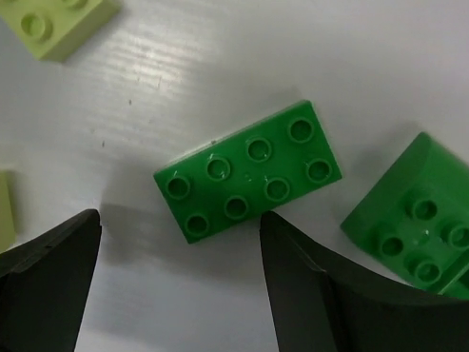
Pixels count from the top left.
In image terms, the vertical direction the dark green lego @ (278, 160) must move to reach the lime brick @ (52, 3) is up.
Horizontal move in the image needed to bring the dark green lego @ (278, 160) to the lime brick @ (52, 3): left.
